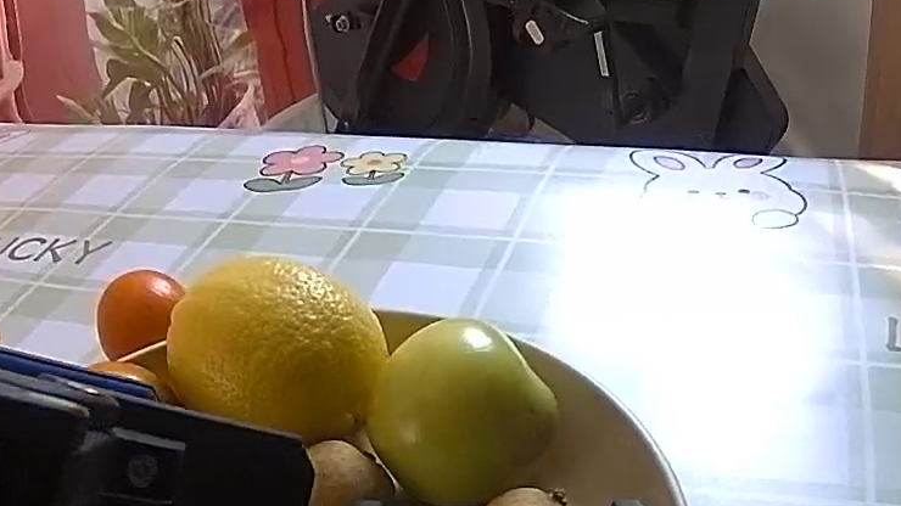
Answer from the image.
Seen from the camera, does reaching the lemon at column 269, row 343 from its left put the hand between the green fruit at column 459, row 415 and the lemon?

No

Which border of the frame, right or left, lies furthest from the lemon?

Right

